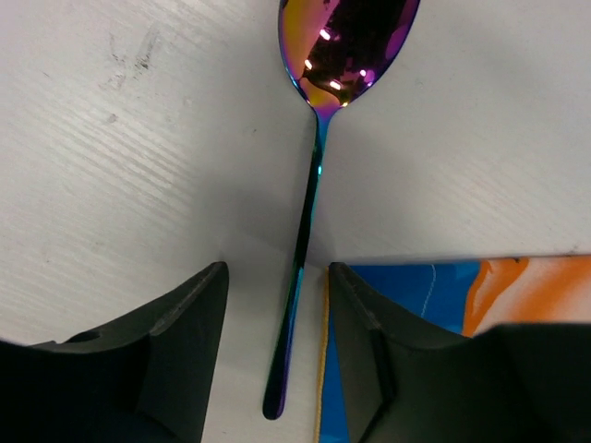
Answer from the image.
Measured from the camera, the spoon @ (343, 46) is 11.2 cm away.
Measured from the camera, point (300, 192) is 13.8 cm away.
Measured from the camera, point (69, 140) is 12.4 cm away.
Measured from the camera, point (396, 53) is 11.5 cm away.
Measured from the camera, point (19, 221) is 13.4 cm away.
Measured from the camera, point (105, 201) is 13.4 cm away.
